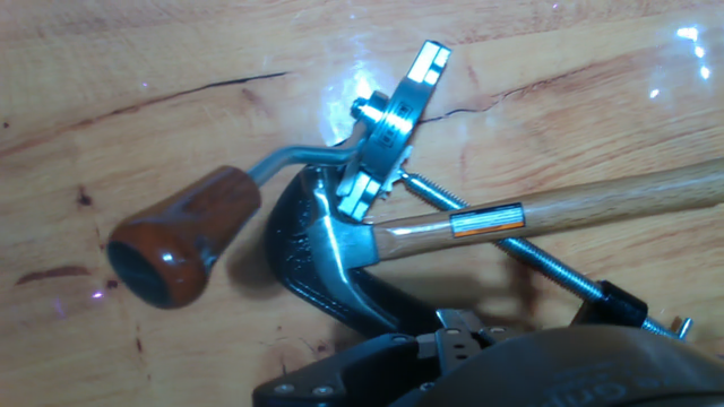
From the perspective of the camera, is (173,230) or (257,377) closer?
(173,230)

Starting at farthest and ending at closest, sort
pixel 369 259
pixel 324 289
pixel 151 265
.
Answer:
pixel 324 289 → pixel 369 259 → pixel 151 265

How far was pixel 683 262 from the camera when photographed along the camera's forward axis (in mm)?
427

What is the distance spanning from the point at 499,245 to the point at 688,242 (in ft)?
0.52

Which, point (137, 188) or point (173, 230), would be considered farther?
point (137, 188)

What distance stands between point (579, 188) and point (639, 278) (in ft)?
0.35

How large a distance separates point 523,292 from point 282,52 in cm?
28.0

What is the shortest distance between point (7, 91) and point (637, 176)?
0.50m

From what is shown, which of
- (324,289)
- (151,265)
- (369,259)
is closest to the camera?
(151,265)

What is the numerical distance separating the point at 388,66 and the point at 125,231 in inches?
10.83

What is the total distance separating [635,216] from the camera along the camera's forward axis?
0.39 m

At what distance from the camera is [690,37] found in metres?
0.42

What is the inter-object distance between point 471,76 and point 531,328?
21.5cm

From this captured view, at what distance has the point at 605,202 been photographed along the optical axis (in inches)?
14.89

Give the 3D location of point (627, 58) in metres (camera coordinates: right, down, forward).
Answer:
(0.210, -0.120, 0.418)

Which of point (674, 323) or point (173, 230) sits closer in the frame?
point (173, 230)

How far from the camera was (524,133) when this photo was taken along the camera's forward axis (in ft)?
1.38

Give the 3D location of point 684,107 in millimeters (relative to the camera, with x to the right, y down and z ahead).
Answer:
(258, -80, 420)

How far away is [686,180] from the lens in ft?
1.25

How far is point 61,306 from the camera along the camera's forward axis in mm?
426

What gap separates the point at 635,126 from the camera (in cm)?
42.1

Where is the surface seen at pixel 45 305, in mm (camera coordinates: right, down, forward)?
(-268, 83, 426)

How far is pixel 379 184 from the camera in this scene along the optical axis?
0.37m
